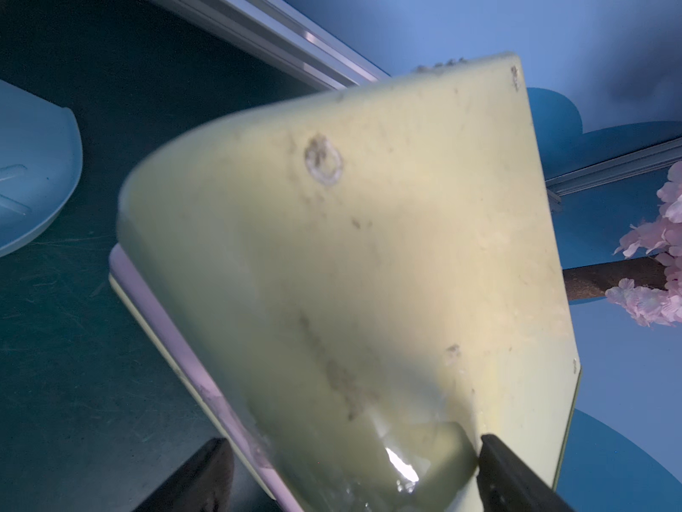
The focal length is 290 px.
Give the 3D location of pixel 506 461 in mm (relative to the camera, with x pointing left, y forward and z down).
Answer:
(-45, 73, 52)

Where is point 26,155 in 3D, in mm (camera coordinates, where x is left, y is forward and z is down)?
(201, 198, -61)

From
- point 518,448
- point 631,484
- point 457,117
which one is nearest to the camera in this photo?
point 457,117

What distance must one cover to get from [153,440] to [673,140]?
0.80 metres

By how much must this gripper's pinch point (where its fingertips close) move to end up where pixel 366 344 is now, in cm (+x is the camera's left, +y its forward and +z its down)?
(0.0, -2.5, -3.3)

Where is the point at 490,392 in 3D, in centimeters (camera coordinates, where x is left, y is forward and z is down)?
(-5.7, 10.5, 4.9)

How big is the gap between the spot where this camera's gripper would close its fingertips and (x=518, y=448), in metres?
0.08

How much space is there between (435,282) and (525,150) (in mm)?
106

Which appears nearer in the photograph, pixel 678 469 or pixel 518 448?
pixel 518 448

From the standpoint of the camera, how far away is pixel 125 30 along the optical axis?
243mm

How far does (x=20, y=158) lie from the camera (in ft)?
0.64

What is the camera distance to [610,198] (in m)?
0.55

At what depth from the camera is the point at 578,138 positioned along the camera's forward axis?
1.568 ft

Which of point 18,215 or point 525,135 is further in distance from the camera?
point 18,215

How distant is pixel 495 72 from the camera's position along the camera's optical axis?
119 millimetres

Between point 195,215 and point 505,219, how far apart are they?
0.12 m

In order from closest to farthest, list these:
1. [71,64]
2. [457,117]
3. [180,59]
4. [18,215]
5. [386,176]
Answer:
[386,176], [457,117], [18,215], [71,64], [180,59]

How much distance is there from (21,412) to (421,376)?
0.25 m

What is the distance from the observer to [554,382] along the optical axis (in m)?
0.16

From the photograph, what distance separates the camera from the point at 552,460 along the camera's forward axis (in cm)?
15.2

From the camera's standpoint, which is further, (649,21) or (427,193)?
(649,21)

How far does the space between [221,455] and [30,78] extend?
10.54 inches

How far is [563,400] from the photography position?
0.17m

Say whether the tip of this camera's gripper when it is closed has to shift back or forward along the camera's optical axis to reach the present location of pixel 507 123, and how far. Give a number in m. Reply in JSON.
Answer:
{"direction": "forward", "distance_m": 0.033}

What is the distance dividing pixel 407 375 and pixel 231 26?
0.28 metres

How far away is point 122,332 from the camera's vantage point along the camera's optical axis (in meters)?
0.22

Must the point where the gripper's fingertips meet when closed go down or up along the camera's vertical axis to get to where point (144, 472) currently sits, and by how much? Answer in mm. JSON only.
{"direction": "down", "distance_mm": 97}
